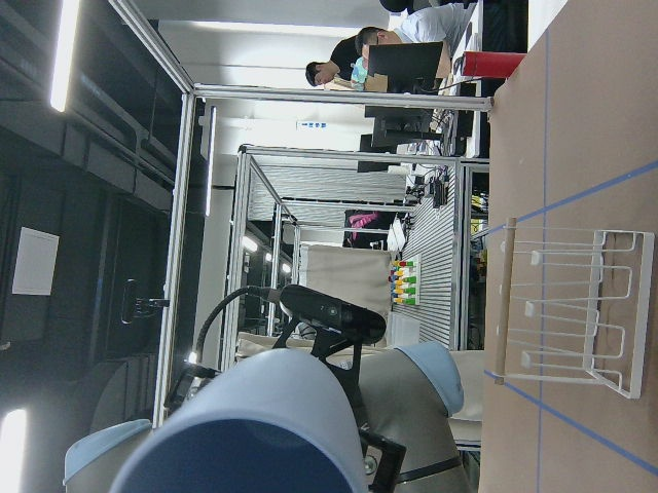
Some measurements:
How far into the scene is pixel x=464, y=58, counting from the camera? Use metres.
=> 1.322 m
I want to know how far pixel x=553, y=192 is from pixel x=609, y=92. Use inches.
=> 9.5 in
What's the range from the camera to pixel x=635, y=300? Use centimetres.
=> 66.1 cm
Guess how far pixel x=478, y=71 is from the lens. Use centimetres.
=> 131.8 cm
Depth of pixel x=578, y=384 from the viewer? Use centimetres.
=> 81.7 cm
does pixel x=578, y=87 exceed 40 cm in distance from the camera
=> Yes
